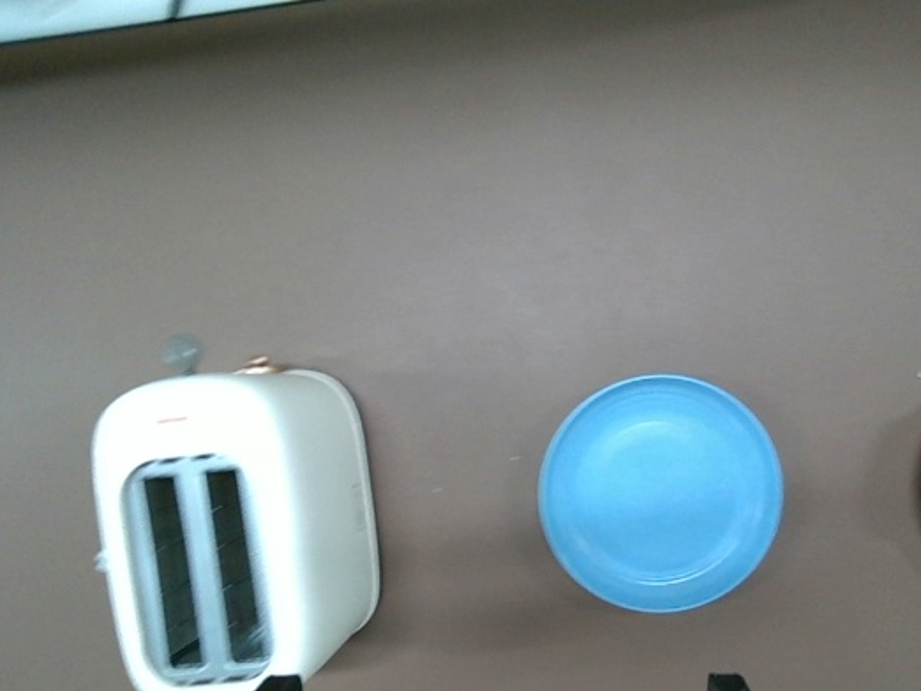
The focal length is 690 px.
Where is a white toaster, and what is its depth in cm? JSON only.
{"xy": [233, 497], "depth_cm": 46.1}
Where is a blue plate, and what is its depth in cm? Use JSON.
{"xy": [660, 489], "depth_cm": 58.4}
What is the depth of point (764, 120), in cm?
56.7
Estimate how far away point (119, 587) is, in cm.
44.2
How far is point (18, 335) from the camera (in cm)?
59.8
